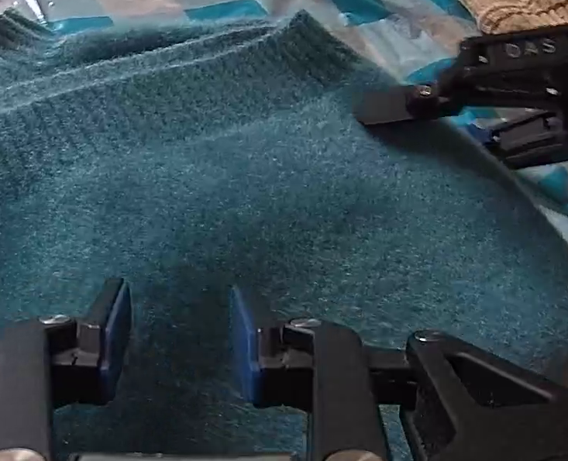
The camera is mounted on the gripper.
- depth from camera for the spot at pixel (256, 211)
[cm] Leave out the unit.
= 22.2
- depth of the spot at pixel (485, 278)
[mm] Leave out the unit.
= 238
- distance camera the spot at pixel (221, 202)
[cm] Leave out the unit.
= 21.9
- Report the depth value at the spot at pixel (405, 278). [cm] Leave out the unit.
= 22.7
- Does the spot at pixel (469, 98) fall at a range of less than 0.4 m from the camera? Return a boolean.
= True
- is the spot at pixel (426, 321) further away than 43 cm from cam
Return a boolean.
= False
